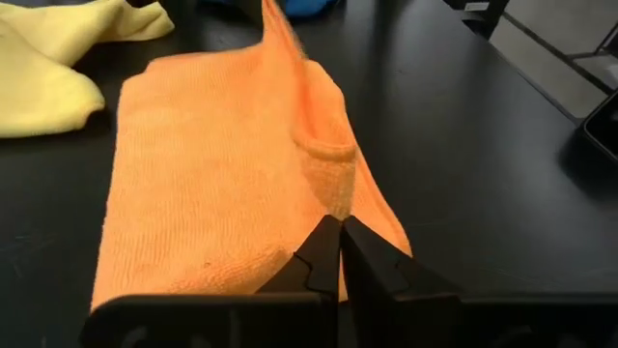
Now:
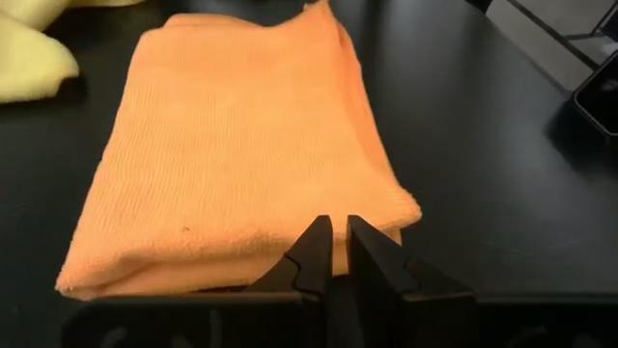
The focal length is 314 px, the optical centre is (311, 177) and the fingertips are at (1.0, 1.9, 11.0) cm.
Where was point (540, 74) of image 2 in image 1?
[547, 102]
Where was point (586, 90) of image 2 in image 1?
[595, 119]
